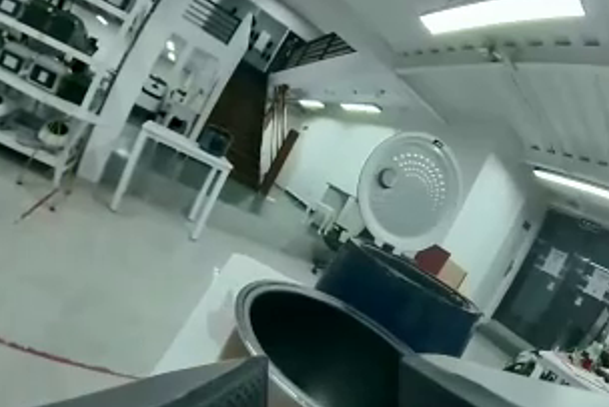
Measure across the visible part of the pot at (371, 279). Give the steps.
True size: about 24.1 cm
Opposite edges: (335, 257), (467, 341)
Size in the image = sqrt((467 - 335)^2 + (341 - 257)^2) = 156 px
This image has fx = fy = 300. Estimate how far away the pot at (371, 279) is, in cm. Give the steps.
Depth = focal length * true size / size in the image = 300 * 24.1 / 156 = 46.3 cm
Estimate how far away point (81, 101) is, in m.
1.86
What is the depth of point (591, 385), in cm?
132.7
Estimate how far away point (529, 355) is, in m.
3.00
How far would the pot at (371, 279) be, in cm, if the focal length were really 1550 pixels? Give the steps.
Depth = focal length * true size / size in the image = 1550 * 24.1 / 156 = 239.5 cm
